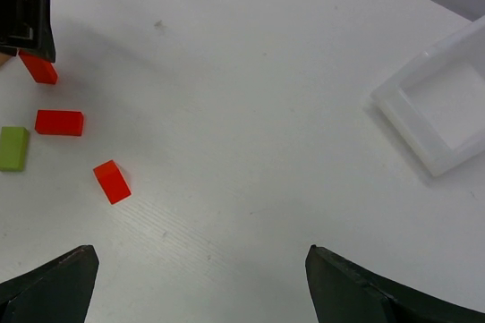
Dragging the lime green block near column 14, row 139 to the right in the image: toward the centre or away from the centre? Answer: toward the centre
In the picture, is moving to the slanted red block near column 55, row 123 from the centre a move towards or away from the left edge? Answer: towards
